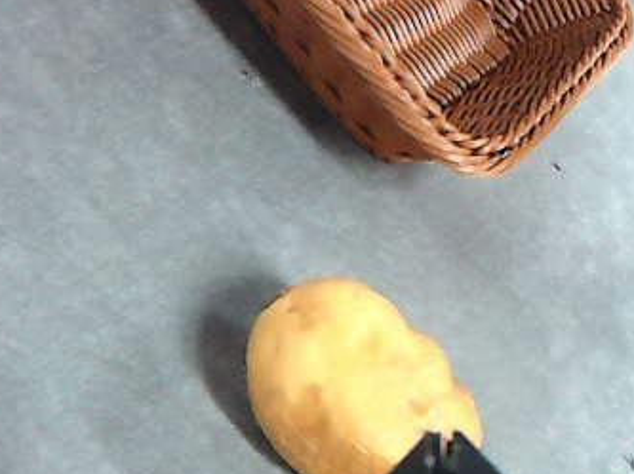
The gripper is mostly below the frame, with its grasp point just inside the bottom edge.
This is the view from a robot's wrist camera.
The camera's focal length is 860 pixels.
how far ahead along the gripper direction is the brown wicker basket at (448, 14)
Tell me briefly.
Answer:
Still 352 millimeters.
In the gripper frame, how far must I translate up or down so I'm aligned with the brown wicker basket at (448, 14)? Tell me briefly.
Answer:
Go 47 millimeters up.
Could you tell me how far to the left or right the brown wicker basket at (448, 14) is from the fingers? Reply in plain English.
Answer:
For the brown wicker basket at (448, 14): 3 millimeters to the right.
